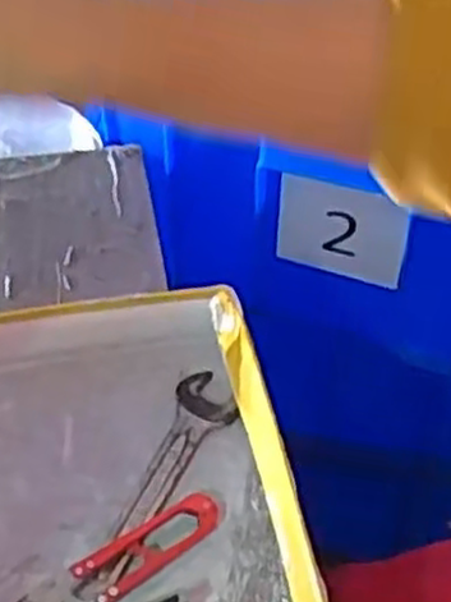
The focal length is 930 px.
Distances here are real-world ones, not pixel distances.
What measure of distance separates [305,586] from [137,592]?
8.3cm

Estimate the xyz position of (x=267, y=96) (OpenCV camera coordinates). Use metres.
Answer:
(0.014, -0.070, 0.330)

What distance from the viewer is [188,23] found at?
304 mm

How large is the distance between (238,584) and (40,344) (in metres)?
0.18

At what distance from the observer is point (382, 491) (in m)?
1.05

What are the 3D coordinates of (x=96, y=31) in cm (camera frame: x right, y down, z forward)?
(-4.0, -8.3, 29.1)

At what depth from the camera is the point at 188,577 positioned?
1.463 feet

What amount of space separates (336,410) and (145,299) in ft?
1.54

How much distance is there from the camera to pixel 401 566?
1.824 ft

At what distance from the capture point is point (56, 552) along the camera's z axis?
1.474 ft

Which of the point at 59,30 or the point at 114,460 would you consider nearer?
the point at 59,30

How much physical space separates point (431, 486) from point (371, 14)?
802 millimetres

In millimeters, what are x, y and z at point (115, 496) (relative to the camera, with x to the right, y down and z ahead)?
(-56, 100, 469)

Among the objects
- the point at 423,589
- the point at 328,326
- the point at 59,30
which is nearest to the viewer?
the point at 59,30

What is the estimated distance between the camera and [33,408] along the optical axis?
1.672ft

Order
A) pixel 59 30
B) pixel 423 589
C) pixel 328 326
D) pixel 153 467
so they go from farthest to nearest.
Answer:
pixel 328 326 → pixel 423 589 → pixel 153 467 → pixel 59 30

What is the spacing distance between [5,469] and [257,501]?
0.13 m

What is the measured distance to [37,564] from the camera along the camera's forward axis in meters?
0.44

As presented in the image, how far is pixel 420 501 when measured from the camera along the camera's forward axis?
106.2cm

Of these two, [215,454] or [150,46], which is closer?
[150,46]

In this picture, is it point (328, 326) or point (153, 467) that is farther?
point (328, 326)

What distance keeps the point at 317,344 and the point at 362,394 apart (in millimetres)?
99

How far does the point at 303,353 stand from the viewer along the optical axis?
86.9cm
